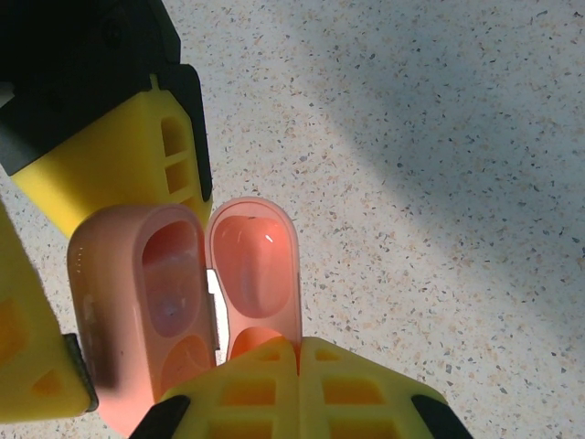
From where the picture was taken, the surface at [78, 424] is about 24.9 cm away.
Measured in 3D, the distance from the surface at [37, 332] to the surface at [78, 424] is 24.8 cm.
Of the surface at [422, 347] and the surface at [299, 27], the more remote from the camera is the surface at [299, 27].
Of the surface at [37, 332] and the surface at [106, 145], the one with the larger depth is the surface at [106, 145].
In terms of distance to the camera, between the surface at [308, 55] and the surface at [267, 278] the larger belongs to the surface at [308, 55].
